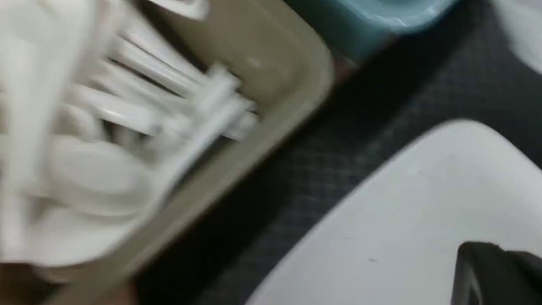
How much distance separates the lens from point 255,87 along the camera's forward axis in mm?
347

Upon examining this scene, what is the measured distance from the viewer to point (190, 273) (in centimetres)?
32.9

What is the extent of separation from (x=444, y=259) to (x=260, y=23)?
0.597 ft

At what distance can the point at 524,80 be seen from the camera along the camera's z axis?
1.351ft

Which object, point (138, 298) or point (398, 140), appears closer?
point (138, 298)

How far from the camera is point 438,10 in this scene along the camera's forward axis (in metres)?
0.322

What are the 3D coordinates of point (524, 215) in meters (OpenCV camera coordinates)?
(0.165, 0.041, 0.366)

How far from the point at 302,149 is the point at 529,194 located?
15.3 cm

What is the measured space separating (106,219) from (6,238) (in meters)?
0.051

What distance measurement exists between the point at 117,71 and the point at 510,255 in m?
0.265

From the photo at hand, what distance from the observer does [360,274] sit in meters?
0.338

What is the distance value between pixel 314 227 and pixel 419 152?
0.286 ft

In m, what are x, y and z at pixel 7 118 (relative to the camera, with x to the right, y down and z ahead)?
(-0.133, -0.017, 0.290)

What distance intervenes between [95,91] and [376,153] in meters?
0.181

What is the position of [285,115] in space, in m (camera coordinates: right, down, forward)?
(0.007, -0.018, 0.282)

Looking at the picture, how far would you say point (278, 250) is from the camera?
34.1cm

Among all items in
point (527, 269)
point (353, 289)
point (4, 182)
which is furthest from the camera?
point (353, 289)

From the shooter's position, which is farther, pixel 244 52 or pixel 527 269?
pixel 244 52

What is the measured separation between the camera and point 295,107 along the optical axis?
28.4 centimetres

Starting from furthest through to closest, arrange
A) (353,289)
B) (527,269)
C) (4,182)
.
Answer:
(353,289)
(4,182)
(527,269)

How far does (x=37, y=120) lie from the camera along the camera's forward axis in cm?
28.4

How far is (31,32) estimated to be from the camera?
0.301 meters

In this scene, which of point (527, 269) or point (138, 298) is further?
point (138, 298)
